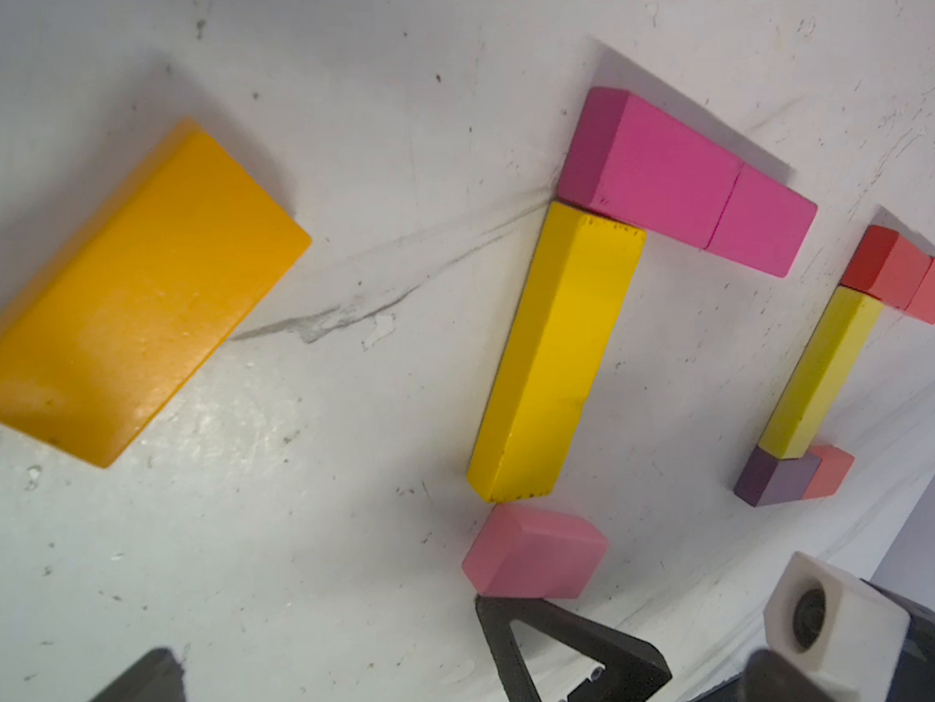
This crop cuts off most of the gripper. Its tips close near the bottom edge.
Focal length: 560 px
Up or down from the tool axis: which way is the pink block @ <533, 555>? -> To aim directly at the pink block @ <533, 555>, the end effector must shift, in its own frame, down.
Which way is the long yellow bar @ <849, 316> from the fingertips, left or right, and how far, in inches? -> Estimate: 7.4 inches to the right.
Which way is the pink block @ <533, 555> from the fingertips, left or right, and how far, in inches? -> Estimate: 0.9 inches to the right.
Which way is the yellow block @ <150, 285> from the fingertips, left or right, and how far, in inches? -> Estimate: 2.3 inches to the left.
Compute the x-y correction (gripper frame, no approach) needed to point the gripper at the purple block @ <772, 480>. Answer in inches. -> Move the gripper 6.5 inches to the right and 4.0 inches down.
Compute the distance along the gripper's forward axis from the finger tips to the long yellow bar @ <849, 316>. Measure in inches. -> Roughly 7.7 inches ahead of the tips.
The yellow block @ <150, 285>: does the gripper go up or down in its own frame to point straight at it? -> Move the gripper up.
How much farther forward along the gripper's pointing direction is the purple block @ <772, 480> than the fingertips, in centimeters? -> 18.2 centimeters from the fingertips.
